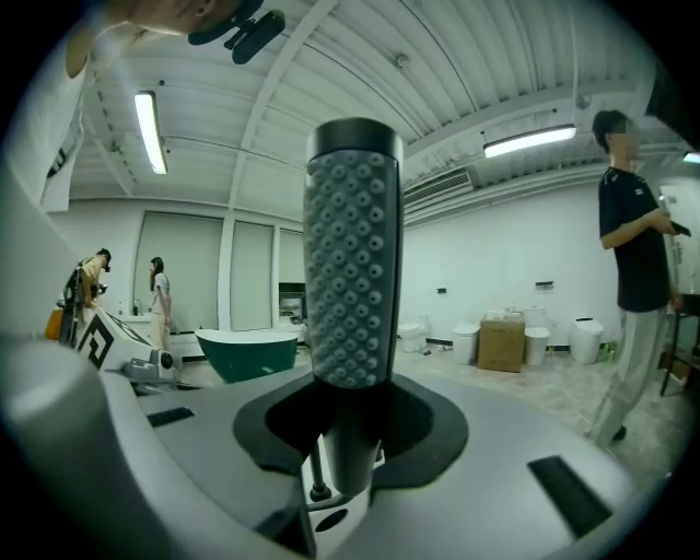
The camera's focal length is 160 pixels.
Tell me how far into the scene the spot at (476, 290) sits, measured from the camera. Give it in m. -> 2.417 m
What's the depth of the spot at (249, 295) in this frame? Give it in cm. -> 278.5 cm
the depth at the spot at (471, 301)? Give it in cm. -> 245.7 cm
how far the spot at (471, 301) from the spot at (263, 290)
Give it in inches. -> 150.0 in
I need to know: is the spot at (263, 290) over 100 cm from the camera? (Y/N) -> Y
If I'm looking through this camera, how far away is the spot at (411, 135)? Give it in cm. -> 149.4 cm
